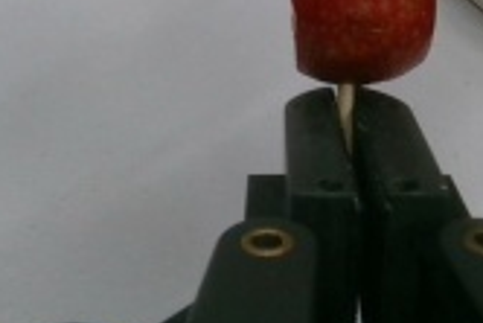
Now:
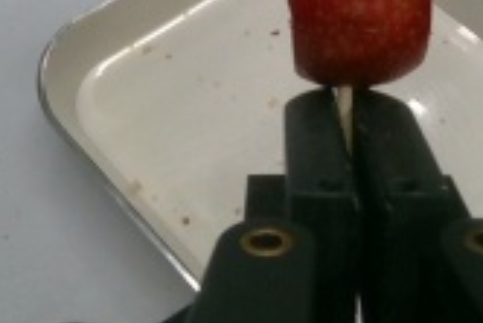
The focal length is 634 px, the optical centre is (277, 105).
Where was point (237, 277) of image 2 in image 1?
on the gripper
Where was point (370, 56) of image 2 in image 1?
on the gripper
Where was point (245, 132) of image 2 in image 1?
out of view
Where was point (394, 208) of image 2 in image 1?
on the gripper
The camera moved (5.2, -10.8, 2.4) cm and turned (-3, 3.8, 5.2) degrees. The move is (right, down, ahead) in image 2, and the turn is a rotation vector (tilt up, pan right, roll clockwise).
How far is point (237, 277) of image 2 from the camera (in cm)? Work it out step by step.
Same point in image 1: it moves with the camera, so can't triangulate
Depth by eye ≈ 6.3 cm
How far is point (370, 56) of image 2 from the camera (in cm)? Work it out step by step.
Same point in image 1: it moves with the camera, so can't triangulate
Depth by eye ≈ 8.4 cm
